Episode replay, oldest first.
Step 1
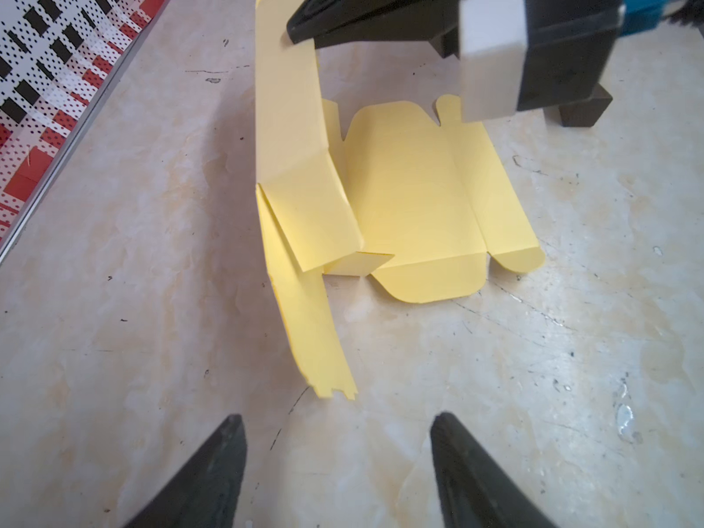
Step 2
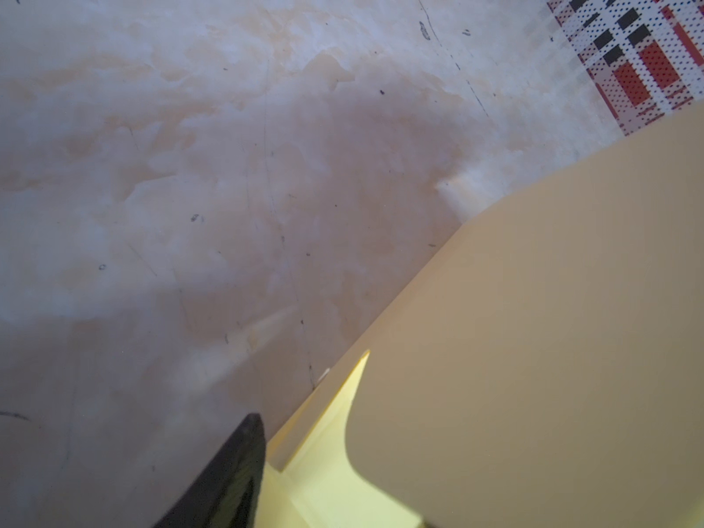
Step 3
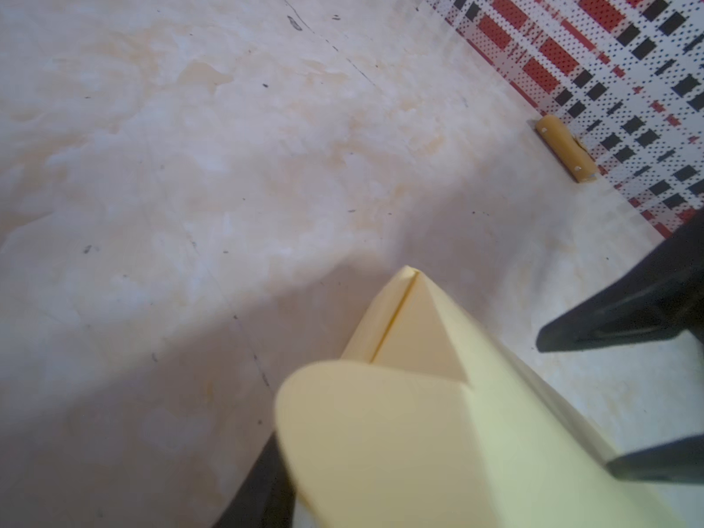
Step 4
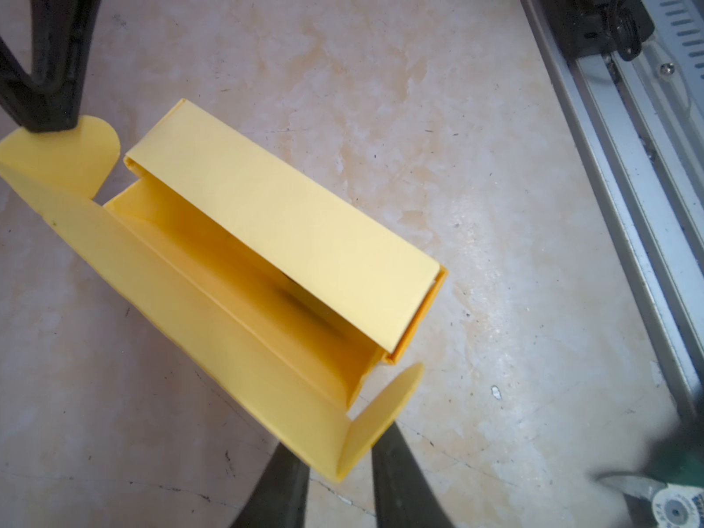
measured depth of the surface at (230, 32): 29 centimetres
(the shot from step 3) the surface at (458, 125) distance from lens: 36 centimetres
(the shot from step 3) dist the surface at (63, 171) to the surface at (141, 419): 12 centimetres
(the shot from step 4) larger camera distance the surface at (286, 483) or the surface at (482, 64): The surface at (482, 64)
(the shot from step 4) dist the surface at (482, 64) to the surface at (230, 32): 24 centimetres
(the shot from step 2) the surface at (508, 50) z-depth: 38 centimetres
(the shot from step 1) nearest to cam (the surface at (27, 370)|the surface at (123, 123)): The surface at (27, 370)
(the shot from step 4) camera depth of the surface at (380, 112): 26 centimetres
